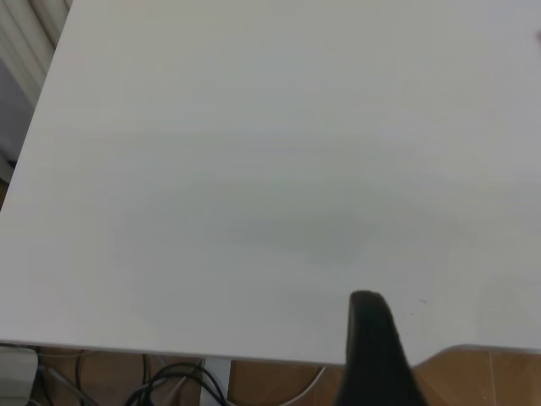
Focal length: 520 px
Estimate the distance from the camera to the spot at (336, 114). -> 565 mm
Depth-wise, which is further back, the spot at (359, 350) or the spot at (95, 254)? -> The spot at (95, 254)
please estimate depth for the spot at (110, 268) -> 496 mm
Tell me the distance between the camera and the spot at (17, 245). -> 510 mm
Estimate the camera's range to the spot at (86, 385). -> 1347 mm
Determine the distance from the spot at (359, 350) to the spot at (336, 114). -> 488 mm
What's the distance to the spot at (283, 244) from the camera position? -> 502 mm
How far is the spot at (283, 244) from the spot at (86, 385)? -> 1066 mm
